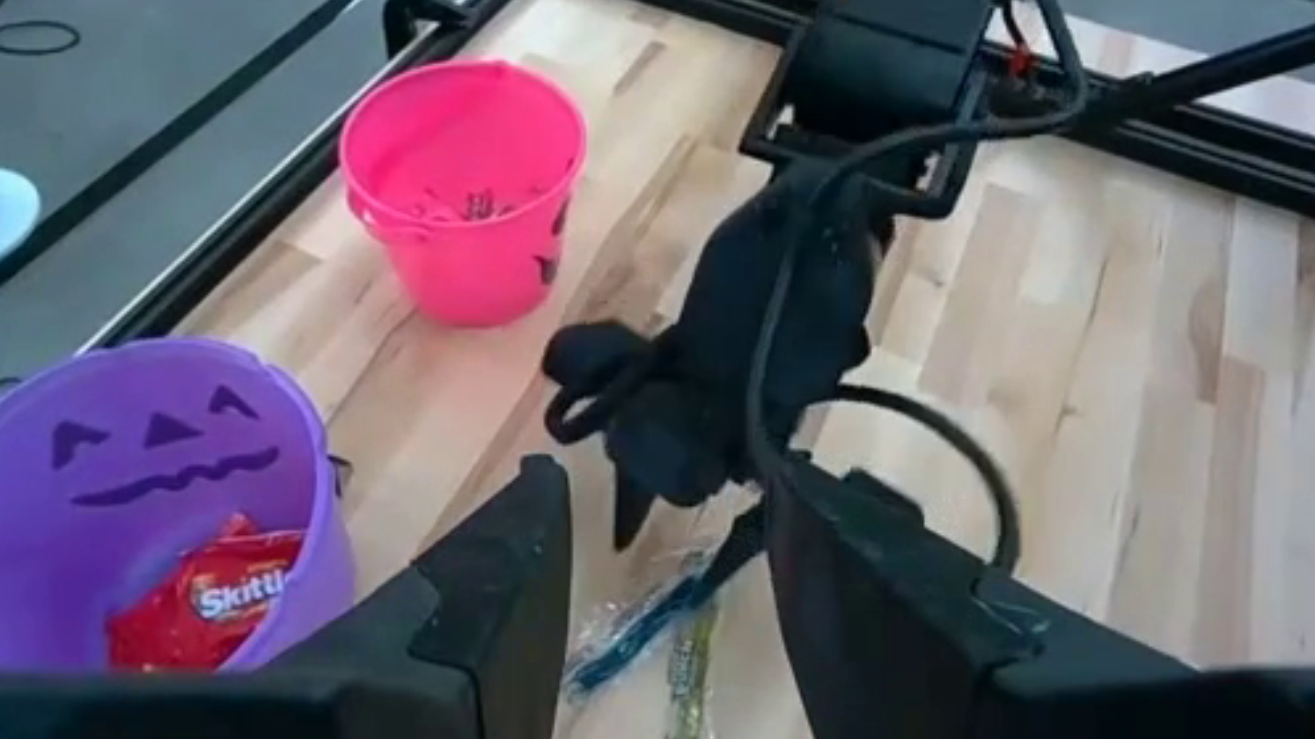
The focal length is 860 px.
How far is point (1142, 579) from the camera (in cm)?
47.6
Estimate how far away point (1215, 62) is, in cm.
61.5
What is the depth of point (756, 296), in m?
0.287
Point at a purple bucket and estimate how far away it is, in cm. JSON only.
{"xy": [159, 436], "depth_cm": 43.4}
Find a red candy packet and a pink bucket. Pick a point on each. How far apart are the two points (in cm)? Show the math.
Red candy packet: at (196, 616), depth: about 42.5 cm
Pink bucket: at (466, 133), depth: about 58.1 cm
Difference in the image plane: about 30.0 cm
Depth difference = 58.1 - 42.5 = 15.6 cm
Straight-line distance = sqrt(difference in the image plane^2 + depth difference^2) = sqrt(30.0^2 + 15.6^2) = 33.8 cm
